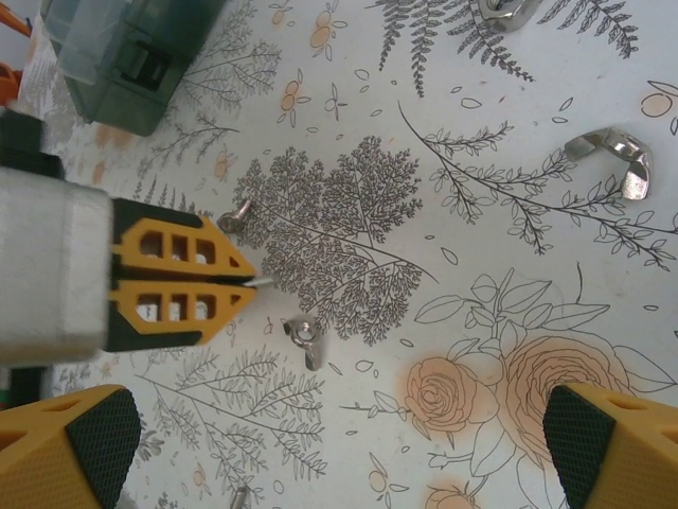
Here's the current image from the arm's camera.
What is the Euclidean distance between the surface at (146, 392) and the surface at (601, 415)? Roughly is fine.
Approx. 27 centimeters
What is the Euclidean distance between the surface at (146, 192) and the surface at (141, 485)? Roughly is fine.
Approx. 20 centimeters
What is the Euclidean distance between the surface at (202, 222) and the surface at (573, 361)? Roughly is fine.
Approx. 15 centimeters
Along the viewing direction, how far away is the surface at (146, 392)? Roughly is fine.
Approx. 27 centimeters
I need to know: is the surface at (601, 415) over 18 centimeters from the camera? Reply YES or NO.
NO
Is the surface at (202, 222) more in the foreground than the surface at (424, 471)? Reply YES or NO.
NO
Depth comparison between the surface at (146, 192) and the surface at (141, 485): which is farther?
The surface at (146, 192)
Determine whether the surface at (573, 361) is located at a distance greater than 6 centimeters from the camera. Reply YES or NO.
YES
